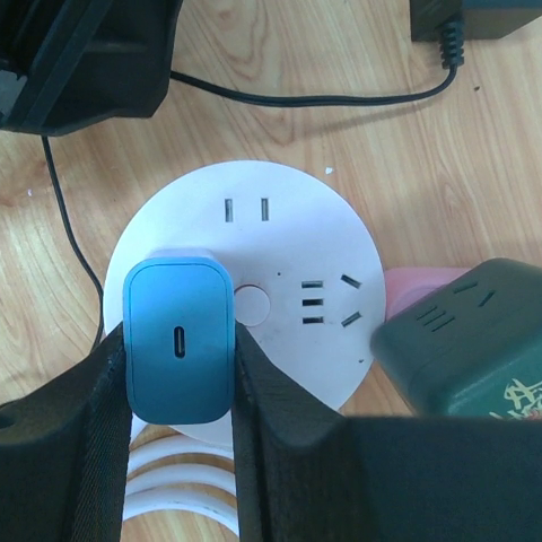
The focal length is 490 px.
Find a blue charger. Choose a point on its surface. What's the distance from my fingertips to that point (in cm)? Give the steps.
Where the fingertips would meet: at (184, 332), depth ≈ 14.9 cm
Blue charger: at (177, 288), depth ≈ 12.0 cm
Forward = object depth - fingertip depth = 12.0 - 14.9 = -2.9 cm
Right of the fingertips ≈ -0.1 cm
Down from the fingertips ≈ -1.4 cm
Distance = sqrt(forward^2 + right^2 + down^2) = sqrt((-2.9)^2 + (-0.1)^2 + (-1.4)^2) = 3.2 cm
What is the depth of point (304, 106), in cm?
19.7
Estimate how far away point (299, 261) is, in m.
0.17
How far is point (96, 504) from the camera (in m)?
0.08
